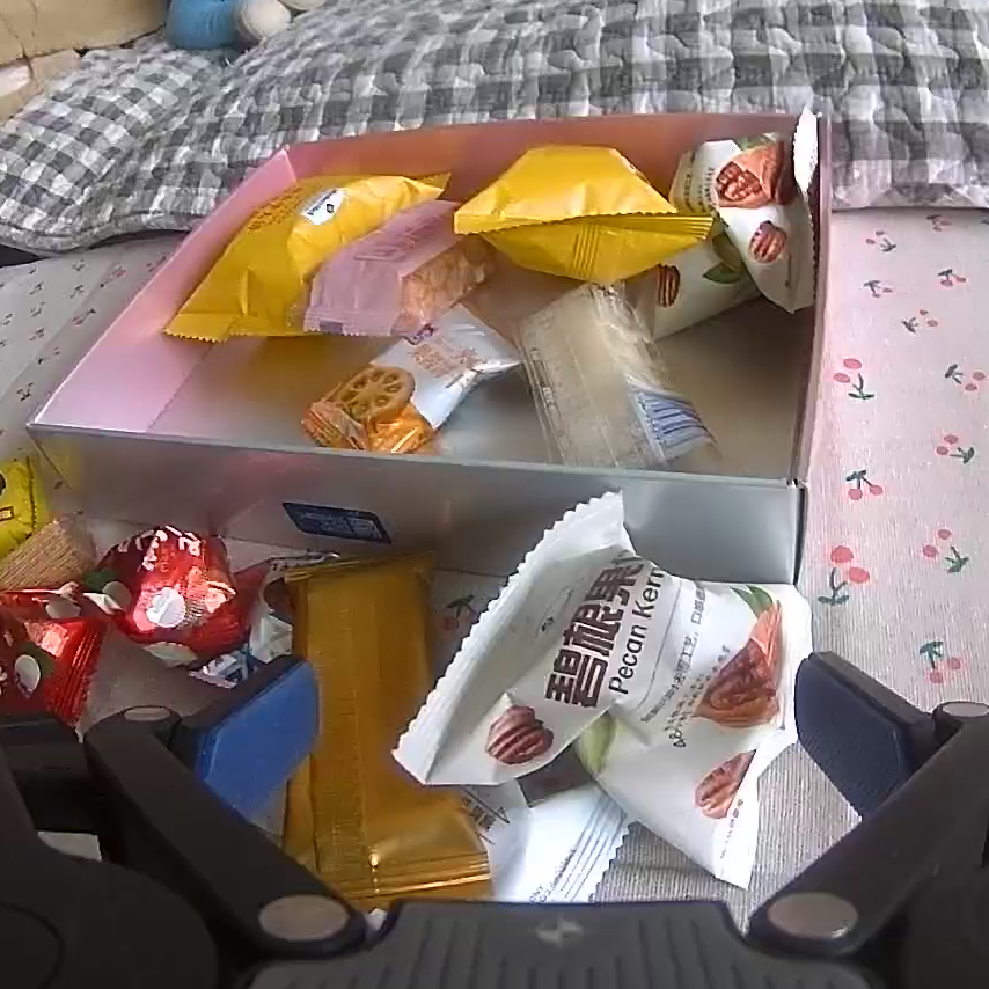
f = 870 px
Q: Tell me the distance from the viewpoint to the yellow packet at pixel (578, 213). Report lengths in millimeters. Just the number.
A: 250
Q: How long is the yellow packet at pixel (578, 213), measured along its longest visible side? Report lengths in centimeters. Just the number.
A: 6.9
